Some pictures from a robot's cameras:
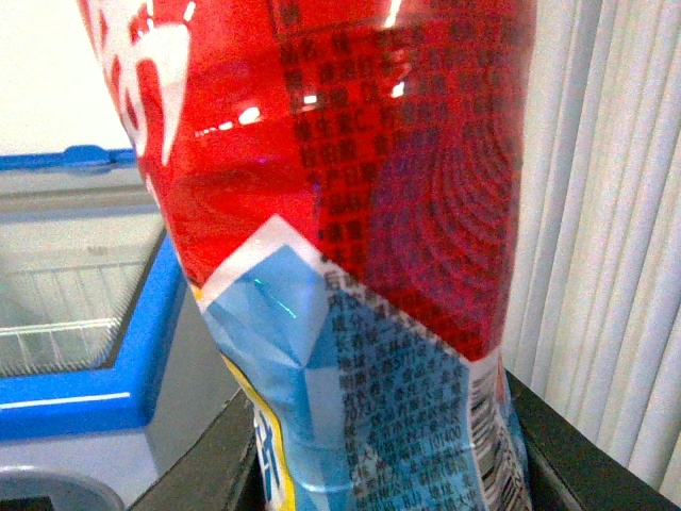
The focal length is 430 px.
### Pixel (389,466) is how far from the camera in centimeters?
6.3

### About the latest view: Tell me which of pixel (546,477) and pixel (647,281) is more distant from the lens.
pixel (647,281)

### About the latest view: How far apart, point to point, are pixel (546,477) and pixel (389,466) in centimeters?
2.5

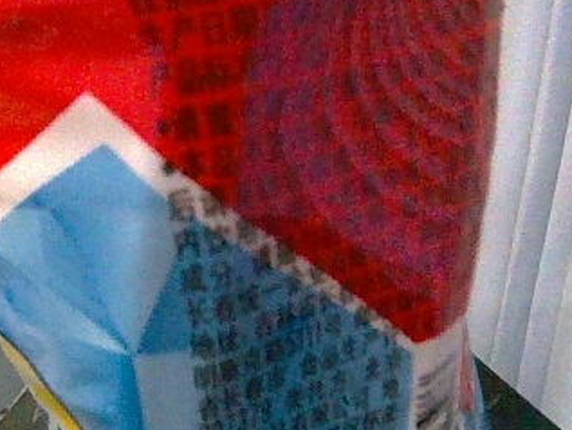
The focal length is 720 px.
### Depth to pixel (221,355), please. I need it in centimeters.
6.1

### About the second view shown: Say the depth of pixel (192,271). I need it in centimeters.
5.9

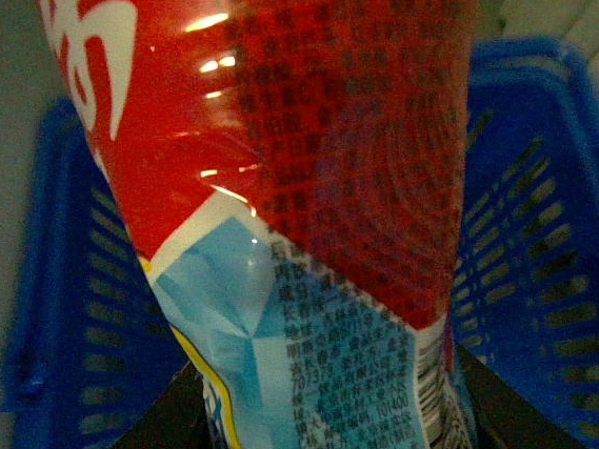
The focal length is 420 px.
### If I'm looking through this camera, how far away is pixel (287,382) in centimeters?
6.1

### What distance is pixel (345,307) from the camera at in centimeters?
6.3

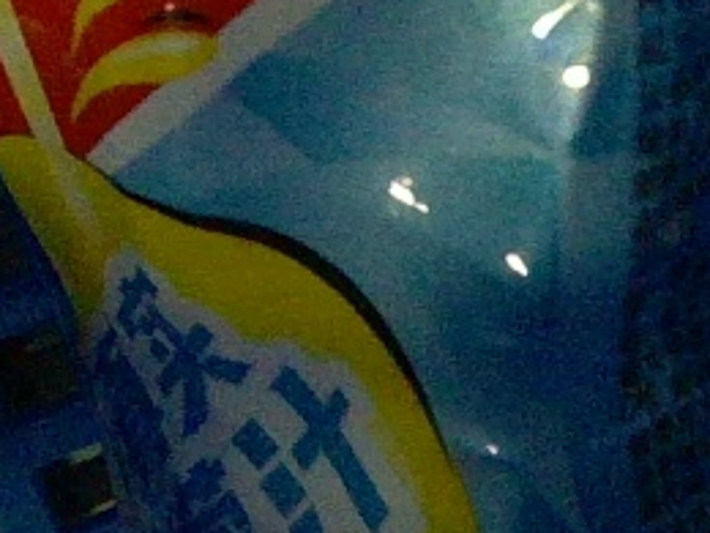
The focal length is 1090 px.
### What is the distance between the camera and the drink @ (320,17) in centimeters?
5.5

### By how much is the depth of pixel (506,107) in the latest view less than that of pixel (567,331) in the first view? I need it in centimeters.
49.6

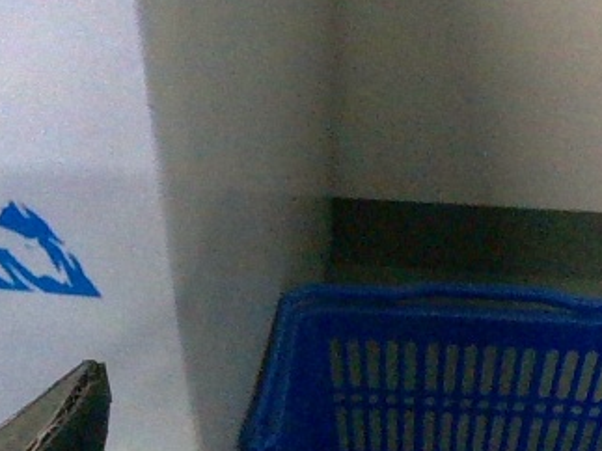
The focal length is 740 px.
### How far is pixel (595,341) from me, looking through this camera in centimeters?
57.2

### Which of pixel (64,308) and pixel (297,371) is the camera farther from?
pixel (297,371)

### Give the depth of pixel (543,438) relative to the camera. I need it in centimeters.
63.8

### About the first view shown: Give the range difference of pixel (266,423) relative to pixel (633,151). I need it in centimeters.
-34.6

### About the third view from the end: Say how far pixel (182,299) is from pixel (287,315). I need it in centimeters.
1.7

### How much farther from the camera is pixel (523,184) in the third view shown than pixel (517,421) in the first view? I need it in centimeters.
26.5

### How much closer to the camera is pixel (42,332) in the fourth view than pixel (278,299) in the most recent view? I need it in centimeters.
54.3

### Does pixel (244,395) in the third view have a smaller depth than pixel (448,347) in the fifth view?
yes

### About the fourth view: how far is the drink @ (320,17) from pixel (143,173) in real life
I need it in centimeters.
1.5

